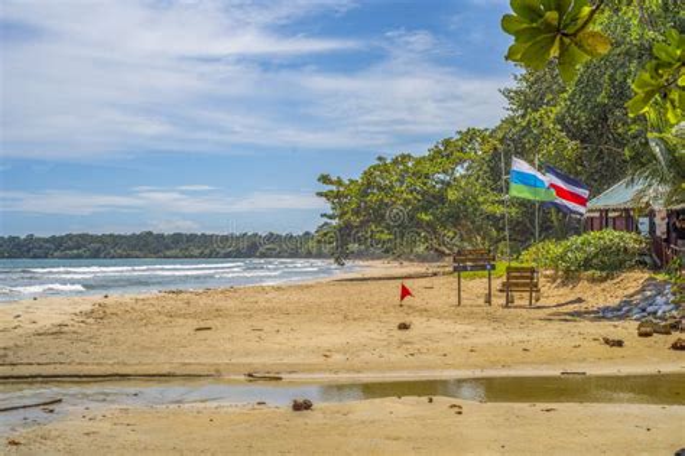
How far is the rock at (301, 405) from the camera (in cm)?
784.8
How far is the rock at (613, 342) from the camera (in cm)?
1161.7
